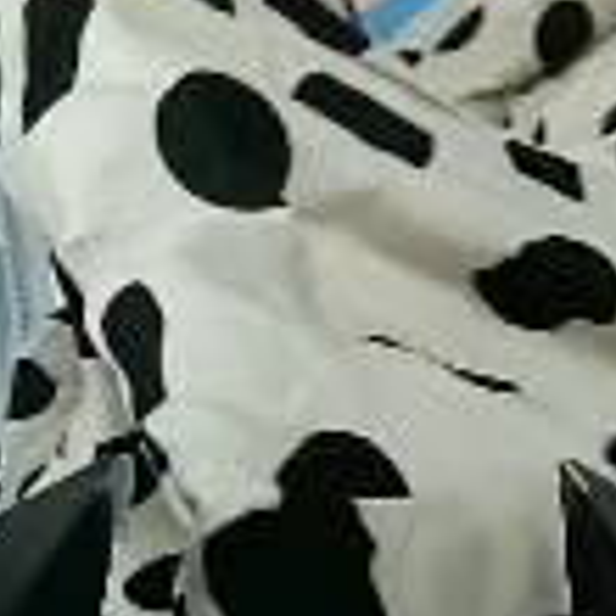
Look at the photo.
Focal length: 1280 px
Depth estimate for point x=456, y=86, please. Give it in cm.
approx. 54.3 centimetres
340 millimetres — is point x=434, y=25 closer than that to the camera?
no
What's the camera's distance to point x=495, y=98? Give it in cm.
approx. 54.4 centimetres
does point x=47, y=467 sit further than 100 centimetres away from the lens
no
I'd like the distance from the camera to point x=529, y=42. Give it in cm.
approx. 54.0 centimetres
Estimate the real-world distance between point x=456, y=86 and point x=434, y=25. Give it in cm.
approx. 4.6 centimetres
